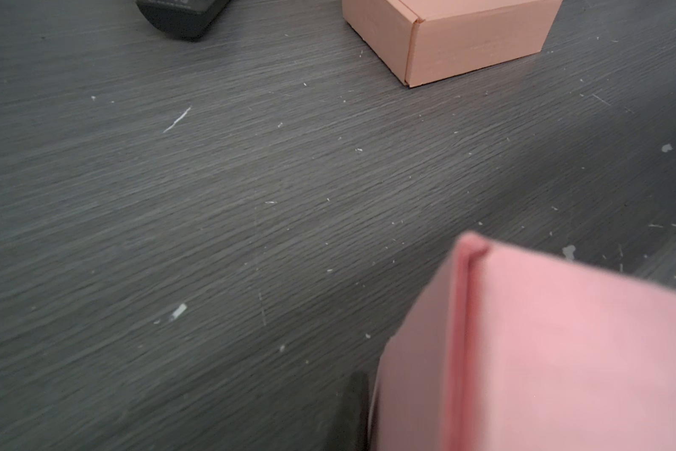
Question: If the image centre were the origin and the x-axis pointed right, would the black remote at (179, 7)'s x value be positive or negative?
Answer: Negative.

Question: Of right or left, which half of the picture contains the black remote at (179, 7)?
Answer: Left.

